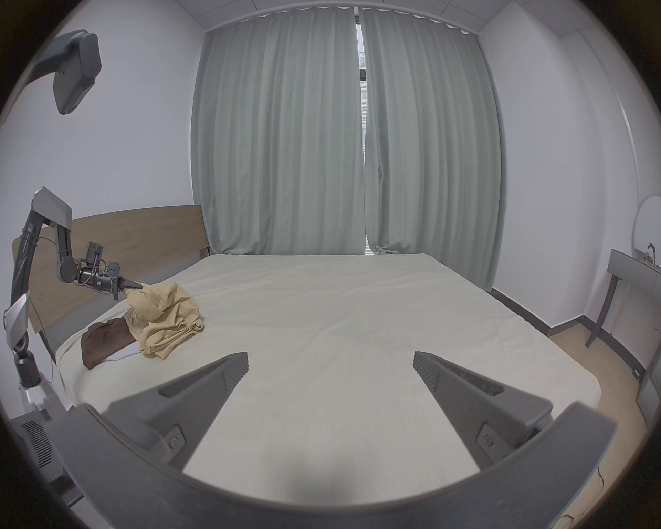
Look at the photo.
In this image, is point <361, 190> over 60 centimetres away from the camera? Yep
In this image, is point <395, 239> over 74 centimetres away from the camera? Yep
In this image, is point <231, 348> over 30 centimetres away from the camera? Yep
